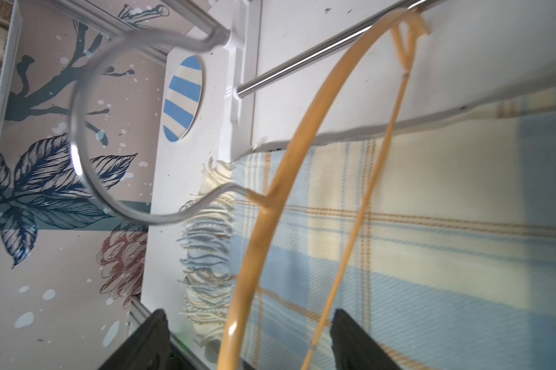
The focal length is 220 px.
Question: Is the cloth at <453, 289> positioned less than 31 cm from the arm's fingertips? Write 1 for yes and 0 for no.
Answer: 1

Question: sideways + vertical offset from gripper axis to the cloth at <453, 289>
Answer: 14.7 cm to the right, 4.1 cm down

